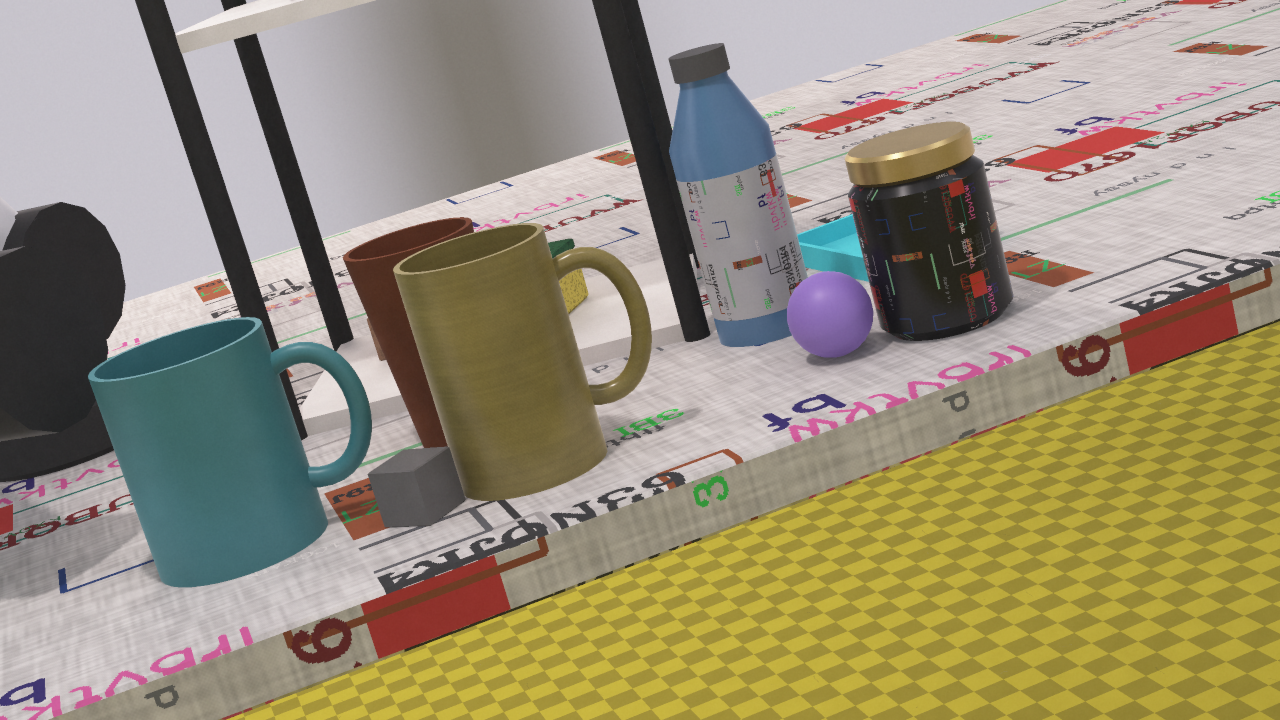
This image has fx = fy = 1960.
- From this vantage point, how far off is the mug at (514, 357)? Roughly is fine.
- About 35 in.
- Looking at this photo, what's the depth of the point at (1180, 621)? Roughly is fine.
- About 94 in.
- How much distance separates the camera from the block at (416, 487)? Roughly is fine.
- About 35 in.
- Estimate the camera's range to the bottle at (733, 201). Roughly is fine.
- About 40 in.
- Out of the point at (819, 183) and the point at (965, 171), which one is the farther away?
- The point at (819, 183).
- Between the block at (416, 487) and the mug at (514, 357), what's the distance? Roughly is fine.
- About 3 in.
- Does the point at (934, 633) appear closer to the camera than the point at (287, 504) in this picture?
- Nope.
- Give the depth of the point at (31, 535) relative to the camera. Roughly is fine.
- About 42 in.
